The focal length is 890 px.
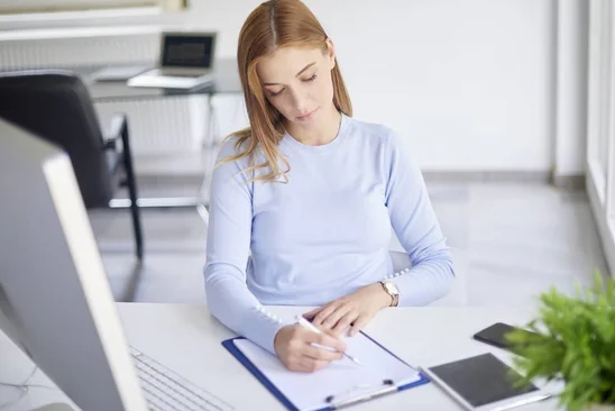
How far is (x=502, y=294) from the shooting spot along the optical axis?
3174mm

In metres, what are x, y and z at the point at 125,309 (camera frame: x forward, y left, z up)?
(1.58, 0.32, -0.18)

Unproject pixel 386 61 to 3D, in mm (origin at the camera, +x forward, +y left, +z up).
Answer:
(4464, -397, 724)

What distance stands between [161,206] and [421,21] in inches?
61.2

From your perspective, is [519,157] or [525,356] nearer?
[525,356]

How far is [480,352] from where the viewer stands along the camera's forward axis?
1330mm

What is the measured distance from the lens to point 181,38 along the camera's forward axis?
12.3ft

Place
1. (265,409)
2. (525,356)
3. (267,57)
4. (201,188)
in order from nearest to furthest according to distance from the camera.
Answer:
1. (525,356)
2. (265,409)
3. (267,57)
4. (201,188)

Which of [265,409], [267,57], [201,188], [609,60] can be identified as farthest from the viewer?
[201,188]

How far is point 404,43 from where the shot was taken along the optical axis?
4419mm

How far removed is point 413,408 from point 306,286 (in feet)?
1.80

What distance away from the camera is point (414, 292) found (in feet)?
5.32

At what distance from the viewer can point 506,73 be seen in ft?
14.4

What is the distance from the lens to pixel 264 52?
162 cm

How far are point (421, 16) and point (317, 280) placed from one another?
115 inches

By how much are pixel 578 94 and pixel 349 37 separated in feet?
3.78

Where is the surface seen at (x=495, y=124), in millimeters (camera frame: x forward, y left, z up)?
(4478, -947, 410)

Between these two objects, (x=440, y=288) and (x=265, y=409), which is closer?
(x=265, y=409)

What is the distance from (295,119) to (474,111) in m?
2.96

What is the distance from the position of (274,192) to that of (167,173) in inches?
126

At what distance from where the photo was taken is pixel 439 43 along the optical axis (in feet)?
14.4

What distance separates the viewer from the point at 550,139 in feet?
14.6

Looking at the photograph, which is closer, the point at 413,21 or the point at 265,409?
the point at 265,409
